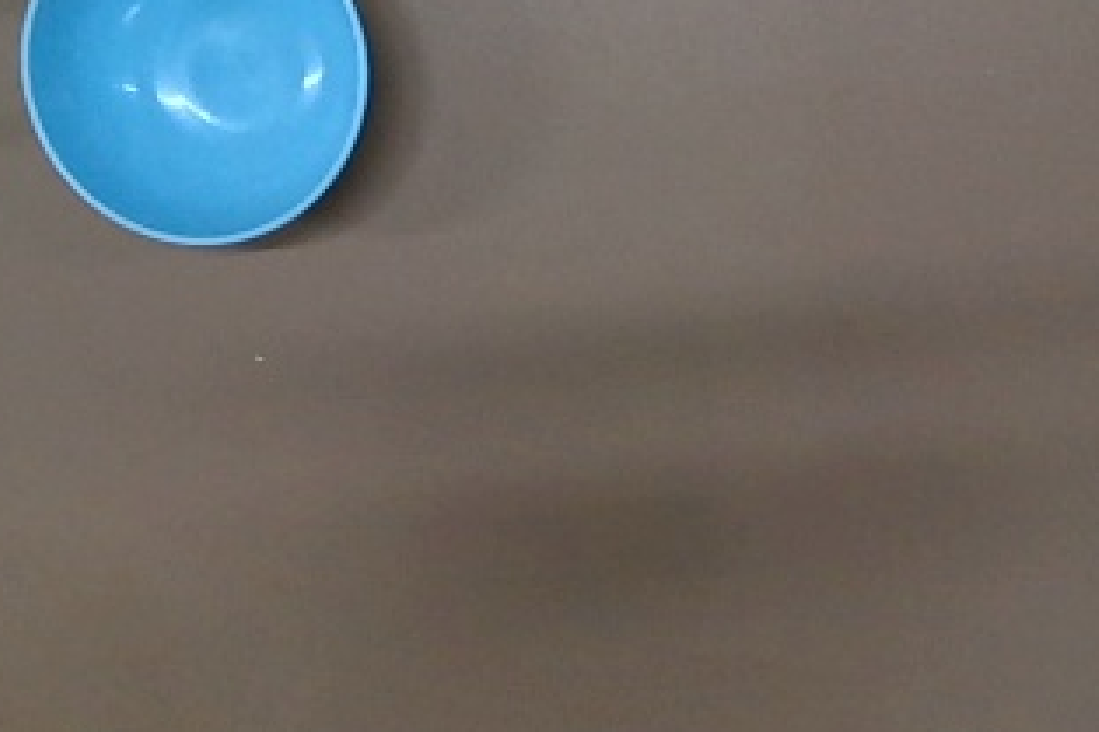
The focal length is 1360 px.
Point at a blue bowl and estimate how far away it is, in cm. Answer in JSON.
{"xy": [194, 61], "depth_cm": 55.3}
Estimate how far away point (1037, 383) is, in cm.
56.3
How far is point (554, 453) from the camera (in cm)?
57.9
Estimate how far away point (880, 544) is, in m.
0.58
